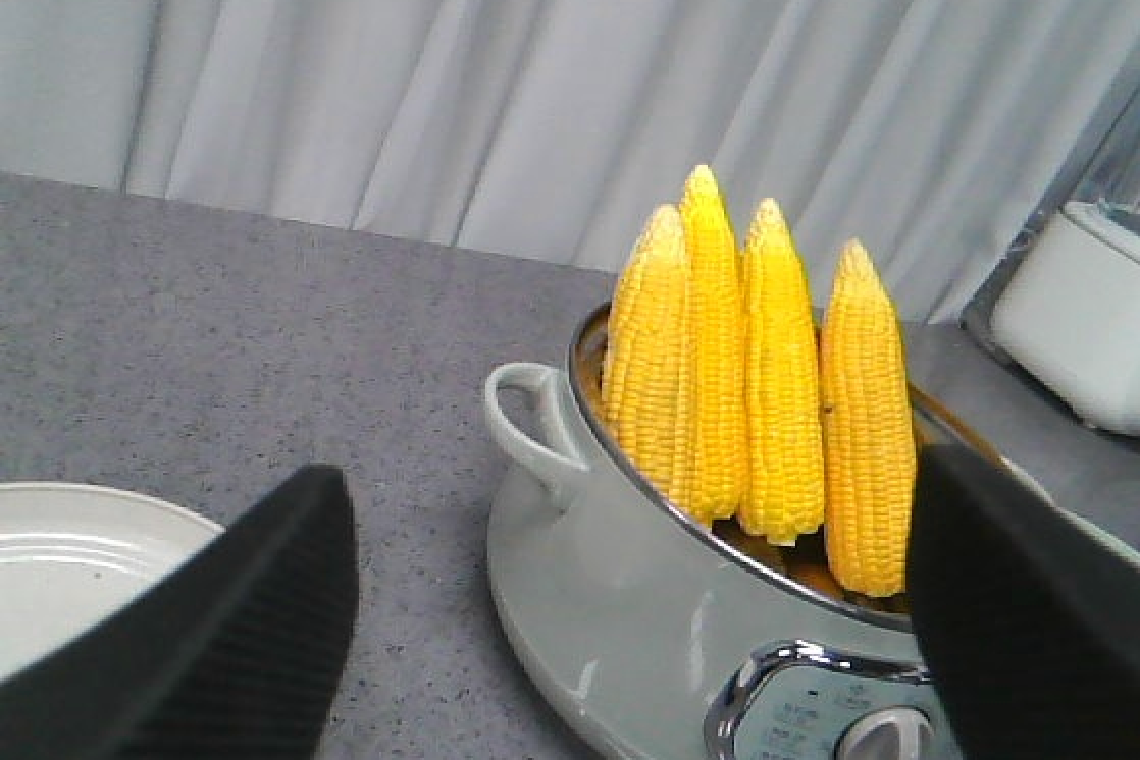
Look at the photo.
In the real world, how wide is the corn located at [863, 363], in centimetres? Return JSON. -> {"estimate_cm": 4.4}
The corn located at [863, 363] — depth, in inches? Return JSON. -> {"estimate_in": 20.3}
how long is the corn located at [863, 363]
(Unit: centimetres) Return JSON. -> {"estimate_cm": 17.8}
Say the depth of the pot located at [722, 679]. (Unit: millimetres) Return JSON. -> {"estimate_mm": 378}
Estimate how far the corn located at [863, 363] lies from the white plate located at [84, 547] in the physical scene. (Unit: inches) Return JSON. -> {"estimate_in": 14.3}
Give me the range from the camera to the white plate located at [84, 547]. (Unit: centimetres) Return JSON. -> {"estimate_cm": 41.7}
